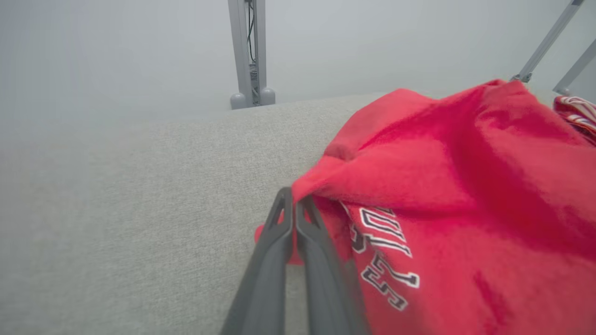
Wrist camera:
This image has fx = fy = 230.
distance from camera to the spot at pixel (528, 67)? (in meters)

0.784 m

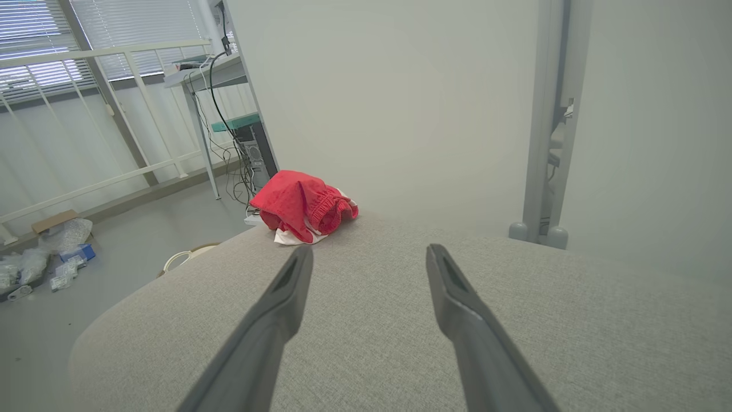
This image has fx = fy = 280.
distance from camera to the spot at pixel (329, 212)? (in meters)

0.454 m

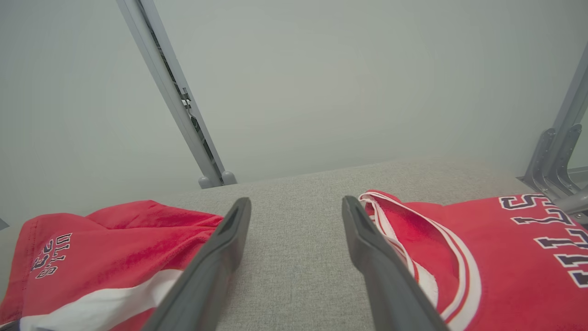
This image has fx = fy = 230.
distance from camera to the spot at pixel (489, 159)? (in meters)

0.651 m

